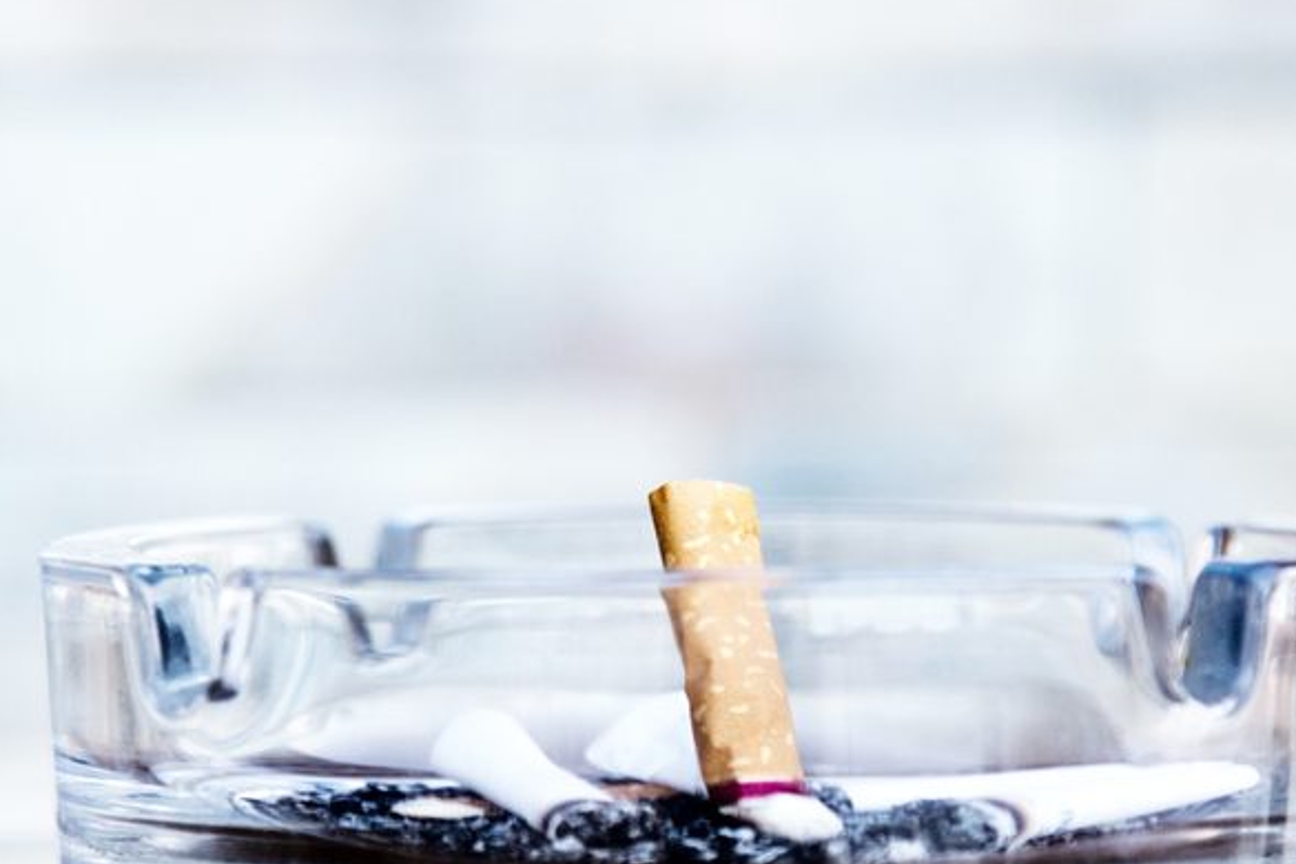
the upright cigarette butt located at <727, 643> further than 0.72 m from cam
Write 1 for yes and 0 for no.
0
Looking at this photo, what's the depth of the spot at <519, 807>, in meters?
0.290 m
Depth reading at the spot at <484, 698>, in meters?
0.303 m
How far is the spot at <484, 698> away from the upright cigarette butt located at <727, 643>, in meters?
0.020 m
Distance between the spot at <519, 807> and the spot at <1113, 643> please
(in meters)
0.046 m
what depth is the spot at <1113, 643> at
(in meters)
0.298 m
